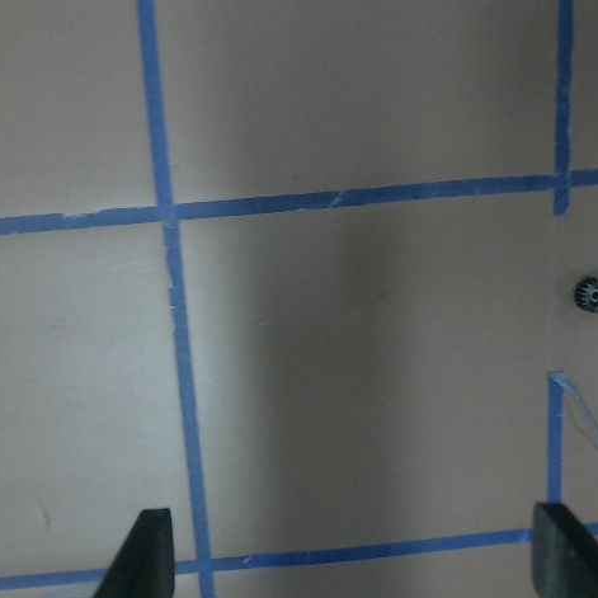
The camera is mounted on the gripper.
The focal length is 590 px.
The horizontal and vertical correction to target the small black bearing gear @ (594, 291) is 7 inches right and 2 inches up.
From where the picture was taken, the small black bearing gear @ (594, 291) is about 15 inches away.
